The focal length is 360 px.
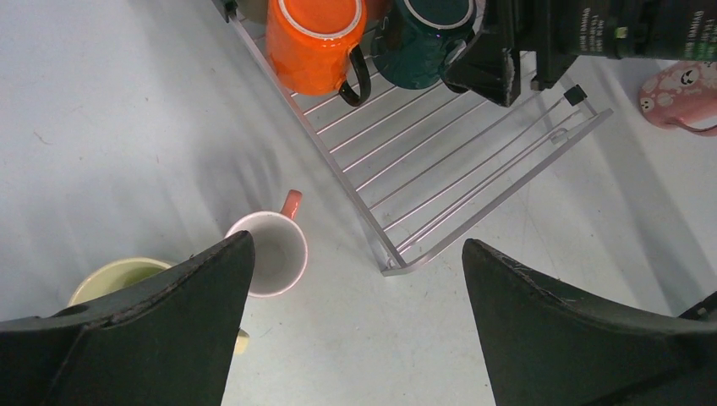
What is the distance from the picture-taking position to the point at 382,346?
383mm

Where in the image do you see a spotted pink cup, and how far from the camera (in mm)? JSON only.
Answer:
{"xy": [681, 93], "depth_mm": 471}

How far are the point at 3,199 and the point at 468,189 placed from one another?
0.475 metres

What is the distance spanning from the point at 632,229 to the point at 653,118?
0.553ft

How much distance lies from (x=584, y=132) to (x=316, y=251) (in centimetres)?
30.9

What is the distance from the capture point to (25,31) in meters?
0.367

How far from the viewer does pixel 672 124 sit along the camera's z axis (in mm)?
502

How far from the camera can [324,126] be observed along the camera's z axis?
416mm

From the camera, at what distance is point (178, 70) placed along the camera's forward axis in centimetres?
39.3

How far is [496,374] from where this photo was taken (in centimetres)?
11.3

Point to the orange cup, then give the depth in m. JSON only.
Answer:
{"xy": [314, 39], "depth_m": 0.293}

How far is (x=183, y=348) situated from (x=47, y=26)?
452mm

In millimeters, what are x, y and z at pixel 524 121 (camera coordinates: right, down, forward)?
(218, -110, 480)

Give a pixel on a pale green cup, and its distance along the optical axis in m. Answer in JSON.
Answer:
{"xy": [109, 279], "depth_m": 0.268}

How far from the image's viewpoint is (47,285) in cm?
32.9

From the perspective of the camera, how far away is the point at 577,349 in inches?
2.79

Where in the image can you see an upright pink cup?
(269, 254)

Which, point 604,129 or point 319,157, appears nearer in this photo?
point 319,157

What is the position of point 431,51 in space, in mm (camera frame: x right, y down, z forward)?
(67, -144, 340)

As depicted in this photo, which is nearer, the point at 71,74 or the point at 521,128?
the point at 71,74

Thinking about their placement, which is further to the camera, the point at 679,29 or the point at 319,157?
the point at 319,157
